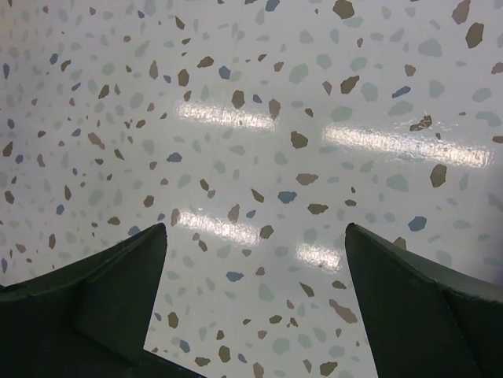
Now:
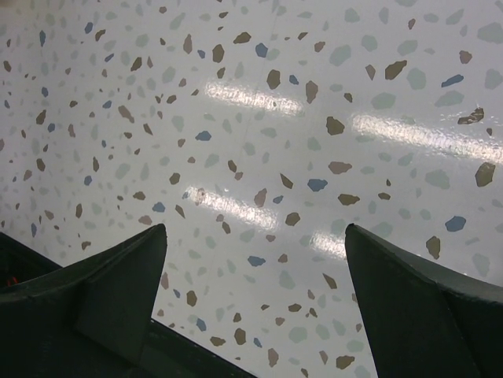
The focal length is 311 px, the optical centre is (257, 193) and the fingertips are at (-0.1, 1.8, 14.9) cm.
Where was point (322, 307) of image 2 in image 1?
[302, 316]
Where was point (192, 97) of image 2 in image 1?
[160, 120]
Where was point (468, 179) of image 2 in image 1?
[424, 180]
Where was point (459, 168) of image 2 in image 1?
[415, 171]
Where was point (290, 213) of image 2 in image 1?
[263, 226]
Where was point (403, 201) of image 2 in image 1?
[368, 206]
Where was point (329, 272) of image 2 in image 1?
[306, 280]
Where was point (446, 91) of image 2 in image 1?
[396, 102]
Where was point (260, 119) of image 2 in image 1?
[228, 138]
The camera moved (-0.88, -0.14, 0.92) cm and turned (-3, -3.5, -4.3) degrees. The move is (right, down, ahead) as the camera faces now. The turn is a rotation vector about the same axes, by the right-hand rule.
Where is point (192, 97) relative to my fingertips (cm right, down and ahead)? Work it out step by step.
Same point in image 1: (160, 120)
Lens distortion: small
With the camera's turn undone = (160, 120) rotated by (3, 3.5, 4.3) degrees = (186, 98)
Disparity in x = 186 - 192 = -6 px, too small to triangulate
Estimated depth ~ 34.2 cm
Right of the camera ~ -7.3 cm
Down from the camera ~ -10.7 cm
From the fingertips = (right, down, depth) - fingertips = (-7.3, -10.7, 34.2) - (-0.1, 1.8, 14.9) = (-7.2, -12.5, 19.3) cm
Between the fingers? no
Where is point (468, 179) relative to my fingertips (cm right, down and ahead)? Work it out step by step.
Same point in image 1: (424, 180)
Lens distortion: small, but the point shifts too little to triangulate reliably
Estimated depth ~ 25.1 cm
Right of the camera ~ 17.3 cm
Down from the camera ~ -1.2 cm
From the fingertips = (right, down, depth) - fingertips = (17.3, -1.2, 25.1) - (-0.1, 1.8, 14.9) = (17.4, -3.0, 10.2) cm
Between the fingers? no
